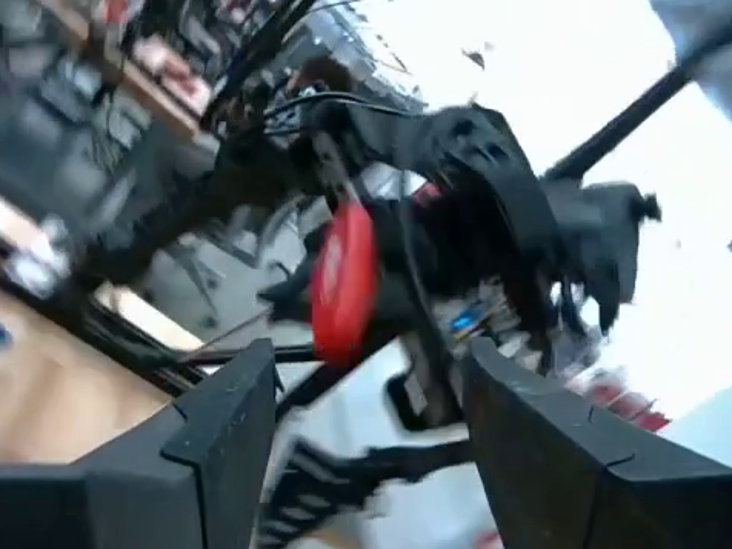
delta depth the point at (651, 374) vs the point at (93, 280)? A rough figure will do.
My estimate is 307 cm.
delta depth the point at (665, 169) vs the point at (243, 382)? A rough figure will do.
My estimate is 360 cm.
delta depth the point at (137, 320) vs the point at (448, 377)? A rough figure will do.
My estimate is 50 cm.
Checking: how far is the point at (435, 392) from my camera right now? A rough figure will do.
About 26 cm.
